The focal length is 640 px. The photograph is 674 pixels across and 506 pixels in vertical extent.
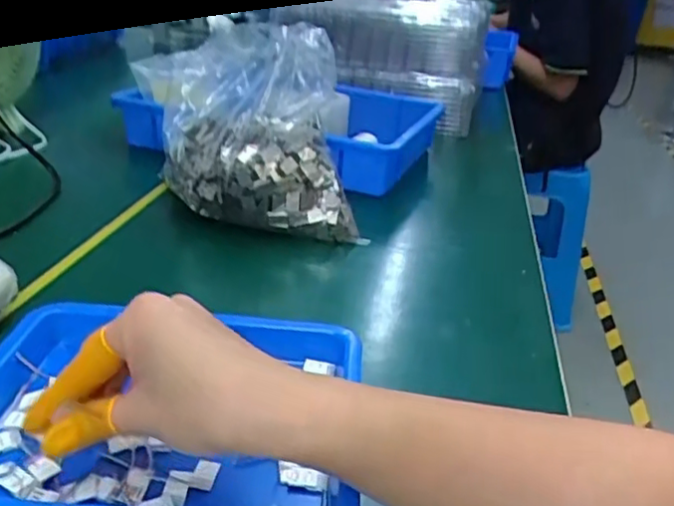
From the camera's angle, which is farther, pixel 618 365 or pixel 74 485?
pixel 618 365

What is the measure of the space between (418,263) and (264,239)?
0.147m

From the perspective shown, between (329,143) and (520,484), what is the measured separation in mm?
454

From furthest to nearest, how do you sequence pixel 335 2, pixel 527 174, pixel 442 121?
pixel 527 174, pixel 335 2, pixel 442 121

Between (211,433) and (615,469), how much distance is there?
177 millimetres

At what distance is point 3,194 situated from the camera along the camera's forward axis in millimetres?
724

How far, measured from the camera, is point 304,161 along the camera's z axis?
591 millimetres

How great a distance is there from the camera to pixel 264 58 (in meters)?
0.657

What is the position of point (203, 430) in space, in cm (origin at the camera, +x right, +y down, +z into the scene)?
(-5.6, 7.4, 26.8)

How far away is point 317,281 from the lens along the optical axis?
608 millimetres

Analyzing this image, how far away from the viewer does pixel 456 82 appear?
916 millimetres

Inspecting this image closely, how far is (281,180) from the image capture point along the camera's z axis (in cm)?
57.5

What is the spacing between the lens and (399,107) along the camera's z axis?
35.45 inches

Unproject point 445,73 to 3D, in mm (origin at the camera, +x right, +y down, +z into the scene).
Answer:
(160, -265, 948)

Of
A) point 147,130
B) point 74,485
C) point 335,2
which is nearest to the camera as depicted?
point 74,485

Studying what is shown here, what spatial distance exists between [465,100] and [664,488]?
0.729m

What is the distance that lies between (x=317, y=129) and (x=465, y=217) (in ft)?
0.632

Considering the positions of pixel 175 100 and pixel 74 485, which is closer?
pixel 74 485

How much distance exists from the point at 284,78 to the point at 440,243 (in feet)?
0.746

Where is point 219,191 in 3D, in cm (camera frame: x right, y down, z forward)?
(-10.6, -5.5, 57.8)

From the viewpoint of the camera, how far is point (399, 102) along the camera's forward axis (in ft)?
2.969

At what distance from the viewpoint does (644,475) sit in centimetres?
28.4

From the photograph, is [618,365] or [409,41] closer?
[409,41]
